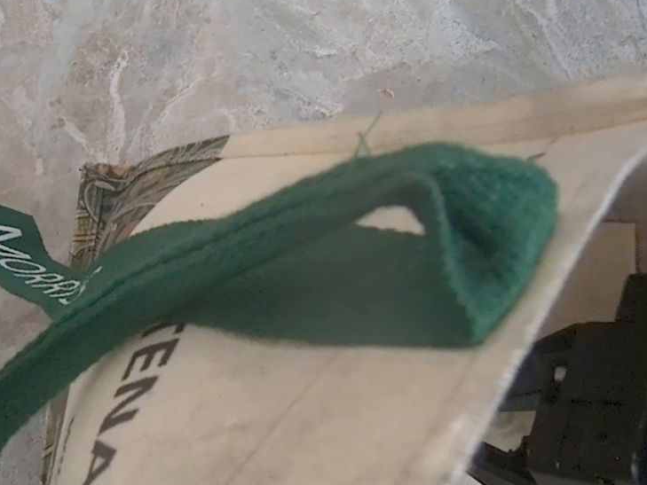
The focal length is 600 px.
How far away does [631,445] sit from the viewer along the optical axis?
0.187 metres

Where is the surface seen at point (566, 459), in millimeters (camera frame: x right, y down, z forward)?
(72, 63, 192)

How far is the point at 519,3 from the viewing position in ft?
1.629

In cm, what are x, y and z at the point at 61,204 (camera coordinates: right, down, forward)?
(-15.7, -2.1, 33.9)

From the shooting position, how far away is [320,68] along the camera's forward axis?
1.398ft

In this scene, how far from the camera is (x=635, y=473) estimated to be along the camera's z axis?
7.23 inches

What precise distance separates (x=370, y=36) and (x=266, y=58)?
7.7 cm

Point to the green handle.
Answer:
(200,292)

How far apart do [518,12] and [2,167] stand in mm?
378

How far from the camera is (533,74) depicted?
47.8 cm

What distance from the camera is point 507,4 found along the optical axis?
493mm

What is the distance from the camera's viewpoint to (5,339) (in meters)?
0.303

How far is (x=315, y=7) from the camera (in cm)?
44.1

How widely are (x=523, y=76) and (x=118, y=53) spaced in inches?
11.13

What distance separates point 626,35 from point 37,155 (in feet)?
1.418
